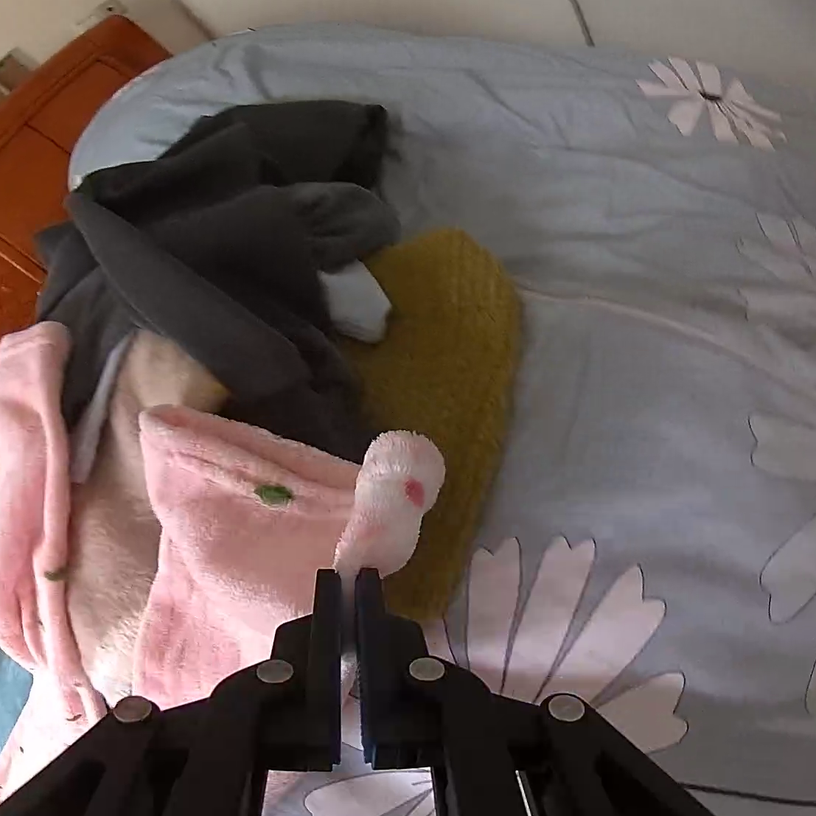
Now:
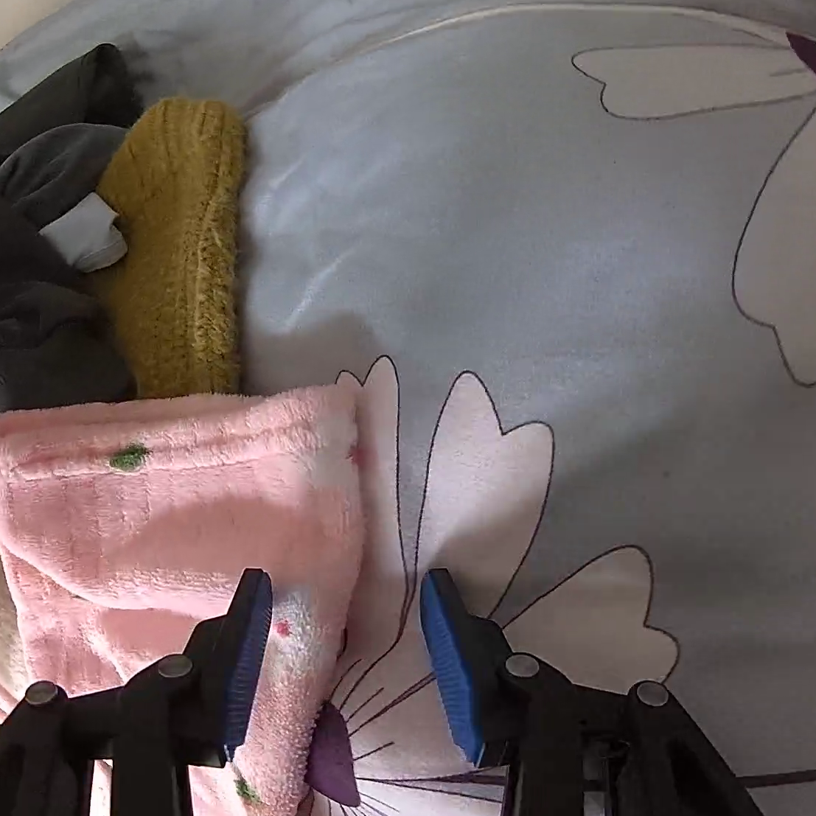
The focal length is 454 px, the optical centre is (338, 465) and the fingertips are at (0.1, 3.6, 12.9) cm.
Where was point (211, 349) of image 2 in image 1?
[475, 478]
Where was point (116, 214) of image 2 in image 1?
[390, 304]
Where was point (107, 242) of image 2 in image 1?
[376, 324]
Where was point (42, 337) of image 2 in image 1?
[321, 385]
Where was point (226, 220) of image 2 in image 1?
[508, 387]
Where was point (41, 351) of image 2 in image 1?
[326, 401]
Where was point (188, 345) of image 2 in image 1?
[459, 468]
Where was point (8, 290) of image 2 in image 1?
[279, 313]
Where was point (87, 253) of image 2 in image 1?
[353, 322]
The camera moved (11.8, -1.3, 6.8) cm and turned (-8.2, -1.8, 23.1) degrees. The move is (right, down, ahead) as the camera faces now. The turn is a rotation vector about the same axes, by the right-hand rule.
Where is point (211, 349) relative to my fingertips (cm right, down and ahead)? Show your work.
Same point in image 1: (475, 478)
Lens distortion: small
Corrected for the turn = (475, 478) rotated by (8.2, 1.8, -23.1) degrees = (473, 355)
Disparity in x = 473 - 211 = 262 px
Pixels from centre = 473 - 338 = 135 px
Depth = (focal length * move right - pixels from centre * move ahead) / disparity = (454 * 11.8 - 135 * 6.8) / 262 = (5357.2 - 918) / 262 = 4439.2 / 262 = 16.9 cm
Right of the camera ~ -4.9 cm
Down from the camera ~ -4.5 cm
Offset = (right, down, depth) - fingertips = (-4.9, -4.5, 16.9) - (0.1, 3.6, 12.9) = (-5.0, -8.1, 4.0) cm
Between the fingers? no
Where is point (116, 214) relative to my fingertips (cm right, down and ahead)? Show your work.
Same point in image 1: (390, 304)
Lens distortion: too large to triangulate
Estimated depth ~ 20.8 cm
Right of the camera ~ -12.7 cm
Down from the camera ~ -14.4 cm
Offset = (right, down, depth) - fingertips = (-12.7, -14.4, 20.8) - (0.1, 3.6, 12.9) = (-12.8, -18.0, 7.9) cm
Between the fingers? no
